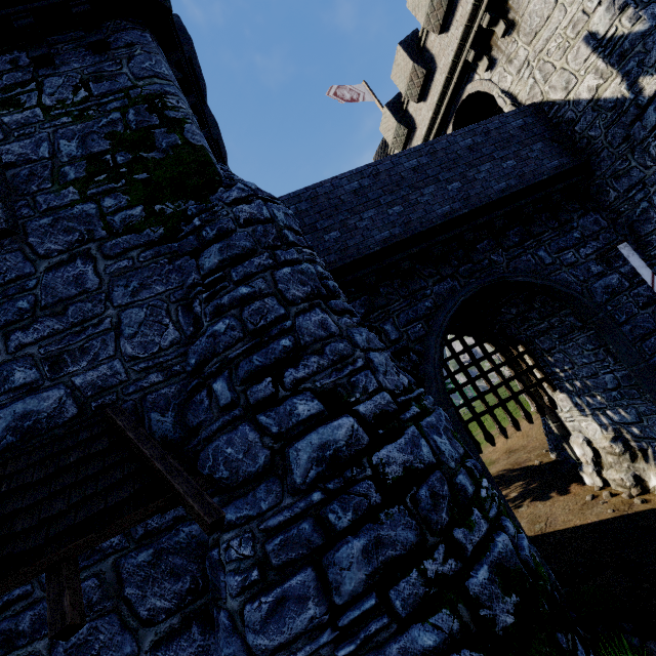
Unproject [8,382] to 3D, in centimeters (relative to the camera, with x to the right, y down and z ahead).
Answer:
(-414, 71, 425)

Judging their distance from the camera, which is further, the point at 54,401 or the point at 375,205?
the point at 375,205

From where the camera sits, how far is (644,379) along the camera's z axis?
312 inches

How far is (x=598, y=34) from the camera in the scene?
812 cm

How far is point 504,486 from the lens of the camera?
14.1m

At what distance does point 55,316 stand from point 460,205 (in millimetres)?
9062

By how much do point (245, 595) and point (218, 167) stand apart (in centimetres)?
622

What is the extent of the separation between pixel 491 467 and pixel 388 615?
17.2 m

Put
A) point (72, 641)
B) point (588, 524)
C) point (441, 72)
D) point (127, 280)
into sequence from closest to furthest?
point (72, 641) < point (127, 280) < point (588, 524) < point (441, 72)

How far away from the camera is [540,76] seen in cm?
970

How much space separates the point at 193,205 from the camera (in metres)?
5.20

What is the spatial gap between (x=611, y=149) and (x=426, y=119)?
7.44 meters

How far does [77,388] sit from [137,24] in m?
7.25

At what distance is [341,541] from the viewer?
322 centimetres

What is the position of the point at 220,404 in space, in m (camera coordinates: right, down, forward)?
(-1.29, 0.92, 3.95)

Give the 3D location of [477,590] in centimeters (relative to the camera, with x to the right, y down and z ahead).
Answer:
(142, 251, 313)

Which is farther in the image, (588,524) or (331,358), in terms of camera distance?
(588,524)

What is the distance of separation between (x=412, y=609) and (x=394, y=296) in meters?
6.49

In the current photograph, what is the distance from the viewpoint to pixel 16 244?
487cm

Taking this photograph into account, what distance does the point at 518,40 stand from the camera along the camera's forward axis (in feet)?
32.3

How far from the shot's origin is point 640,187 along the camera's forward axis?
28.3ft

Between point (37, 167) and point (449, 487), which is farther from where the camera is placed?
point (37, 167)

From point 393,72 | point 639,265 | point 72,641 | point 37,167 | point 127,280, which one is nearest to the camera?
point 72,641
